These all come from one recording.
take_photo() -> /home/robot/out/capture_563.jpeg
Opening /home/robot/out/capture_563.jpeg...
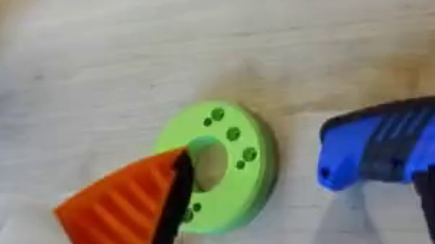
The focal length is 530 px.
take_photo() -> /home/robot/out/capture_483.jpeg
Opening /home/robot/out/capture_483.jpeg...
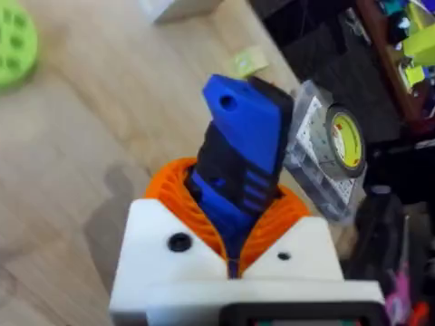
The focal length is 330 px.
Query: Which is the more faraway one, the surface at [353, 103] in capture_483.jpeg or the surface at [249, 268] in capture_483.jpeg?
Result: The surface at [353, 103] in capture_483.jpeg
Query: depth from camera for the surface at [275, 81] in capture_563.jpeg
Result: 359mm
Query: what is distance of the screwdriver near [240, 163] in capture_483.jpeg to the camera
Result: 152mm
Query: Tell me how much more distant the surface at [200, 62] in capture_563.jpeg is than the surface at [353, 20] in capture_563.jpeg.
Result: 55mm
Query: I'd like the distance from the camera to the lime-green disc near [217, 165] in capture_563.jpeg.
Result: 356mm
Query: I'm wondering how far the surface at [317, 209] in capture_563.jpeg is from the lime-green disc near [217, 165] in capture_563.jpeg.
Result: 76mm
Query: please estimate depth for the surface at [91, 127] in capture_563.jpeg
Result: 432mm
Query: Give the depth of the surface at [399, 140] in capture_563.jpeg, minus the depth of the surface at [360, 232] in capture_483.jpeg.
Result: -263mm
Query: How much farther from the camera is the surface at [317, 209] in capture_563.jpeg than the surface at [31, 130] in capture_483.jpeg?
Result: 58mm
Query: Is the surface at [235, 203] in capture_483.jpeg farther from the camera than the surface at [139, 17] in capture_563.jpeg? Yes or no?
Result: No
